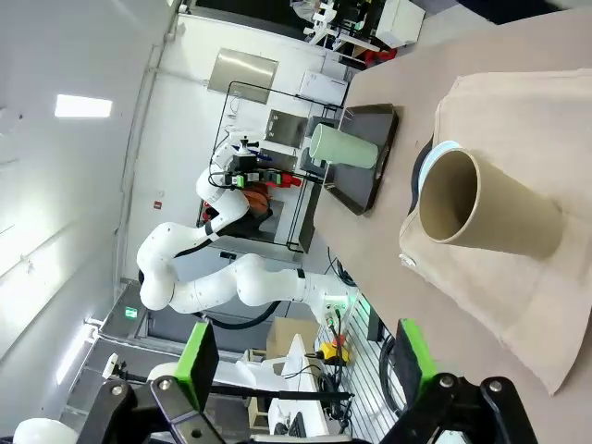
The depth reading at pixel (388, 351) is 0.83 metres.
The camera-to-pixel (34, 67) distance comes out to 1.49 metres.
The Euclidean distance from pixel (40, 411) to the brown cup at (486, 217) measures 3.59 metres.
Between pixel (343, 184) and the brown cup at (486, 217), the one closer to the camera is the brown cup at (486, 217).
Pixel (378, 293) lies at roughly 0.69 metres from the camera.
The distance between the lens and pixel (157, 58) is 3.91 metres.
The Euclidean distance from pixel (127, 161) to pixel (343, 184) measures 4.02 metres.
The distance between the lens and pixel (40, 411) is 2.10 metres.
